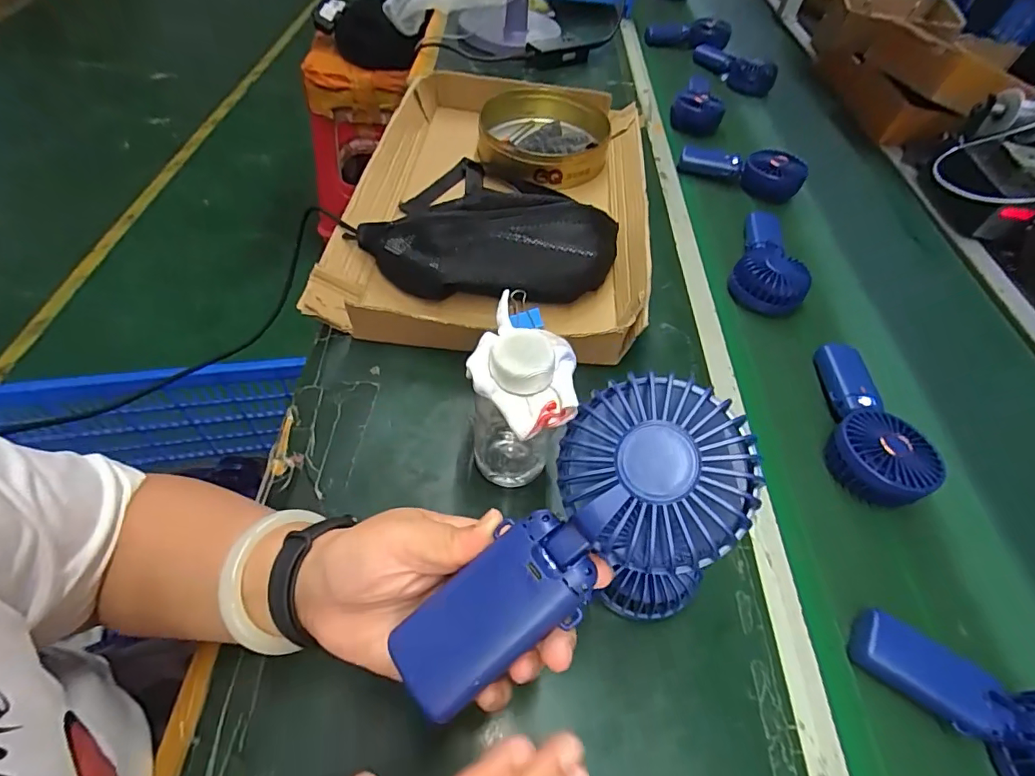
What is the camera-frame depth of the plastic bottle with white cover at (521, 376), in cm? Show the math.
Edges: (518, 291), (523, 486)
Real size across the line of sight ≈ 14.8 cm
Size in the image = √((523 - 518)² + (486 - 291)²) = 195 px
Focal length ≈ 490 px
Distance = focal length × real size / size in the image = 490 × 14.8 / 195 = 37.2 cm
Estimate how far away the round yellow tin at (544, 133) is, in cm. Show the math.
Edges: (478, 138), (610, 138)
Real size across the line of sight ≈ 19.4 cm
Size in the image = 610 - 478 = 132 px
Distance = focal length × real size / size in the image = 490 × 19.4 / 132 = 72.0 cm
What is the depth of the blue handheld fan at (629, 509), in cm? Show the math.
Edges: (712, 392), (435, 722)
Real size across the line of sight ≈ 18.8 cm
Size in the image = √((712 - 435)² + (722 - 392)²) = 431 px
Distance = focal length × real size / size in the image = 490 × 18.8 / 431 = 21.4 cm
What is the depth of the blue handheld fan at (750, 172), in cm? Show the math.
Edges: (684, 146), (802, 187)
Real size across the line of sight ≈ 19.4 cm
Size in the image = √((802 - 684)² + (187 - 146)²) = 125 px
Distance = focal length × real size / size in the image = 490 × 19.4 / 125 = 76.0 cm
